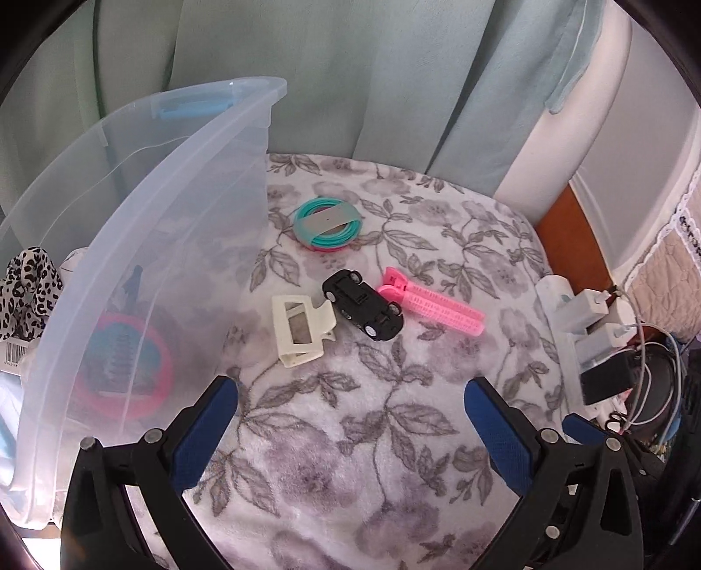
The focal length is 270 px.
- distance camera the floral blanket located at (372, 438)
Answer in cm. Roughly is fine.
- 18 cm.
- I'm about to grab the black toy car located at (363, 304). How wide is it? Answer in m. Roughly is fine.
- 0.04 m.
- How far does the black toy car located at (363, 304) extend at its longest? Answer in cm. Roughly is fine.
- 7 cm.
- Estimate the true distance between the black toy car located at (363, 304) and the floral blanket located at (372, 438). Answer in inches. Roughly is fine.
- 4 in.
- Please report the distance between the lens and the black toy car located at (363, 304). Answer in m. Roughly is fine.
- 0.22 m.
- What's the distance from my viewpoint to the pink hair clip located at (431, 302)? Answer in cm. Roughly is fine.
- 23 cm.
